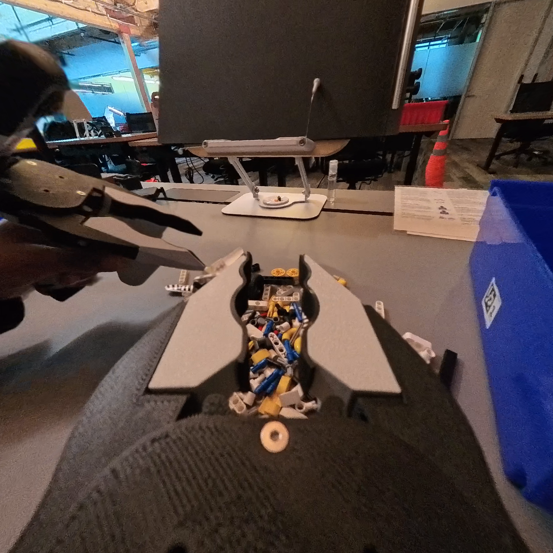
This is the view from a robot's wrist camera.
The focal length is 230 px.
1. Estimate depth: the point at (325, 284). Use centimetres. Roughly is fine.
10 cm from the camera.
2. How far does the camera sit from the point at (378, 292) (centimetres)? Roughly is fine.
Close to 28 cm.
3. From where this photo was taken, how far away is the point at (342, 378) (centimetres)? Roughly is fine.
7 cm or so.
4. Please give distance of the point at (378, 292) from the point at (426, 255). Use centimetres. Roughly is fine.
They're about 12 cm apart.
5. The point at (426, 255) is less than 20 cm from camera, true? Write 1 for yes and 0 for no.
0
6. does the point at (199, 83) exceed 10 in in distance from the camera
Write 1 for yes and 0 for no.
1
